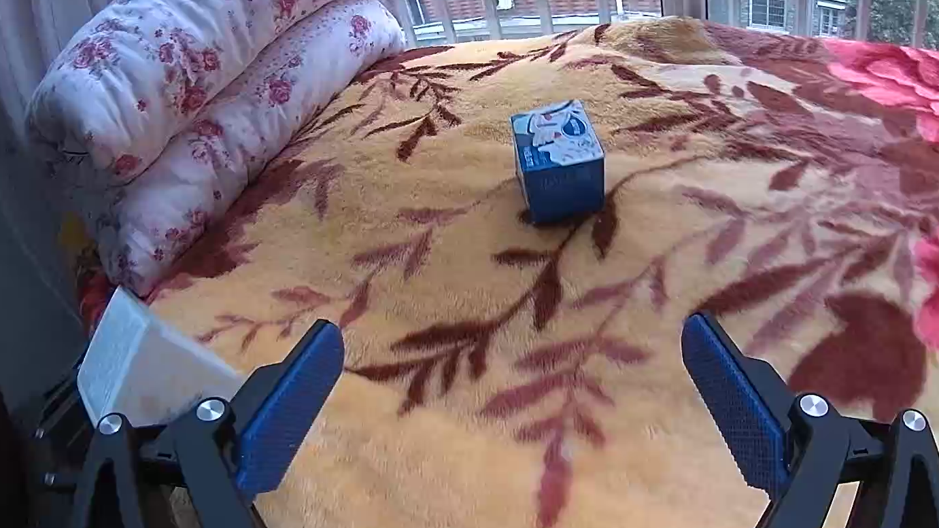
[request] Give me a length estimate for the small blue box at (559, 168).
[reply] 3.3 inches
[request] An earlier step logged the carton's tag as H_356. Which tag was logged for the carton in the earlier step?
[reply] The tag logged for the carton was H_356.
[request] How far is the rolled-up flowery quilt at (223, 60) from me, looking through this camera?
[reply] 14.1 inches
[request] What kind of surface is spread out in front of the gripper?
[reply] A fuzzy blanket with a leaf pattern
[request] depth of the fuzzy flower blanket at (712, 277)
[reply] 9.1 inches
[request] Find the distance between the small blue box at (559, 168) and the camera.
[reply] 10.1 inches
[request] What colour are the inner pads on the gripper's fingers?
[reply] Blue
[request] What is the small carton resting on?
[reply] The blanket
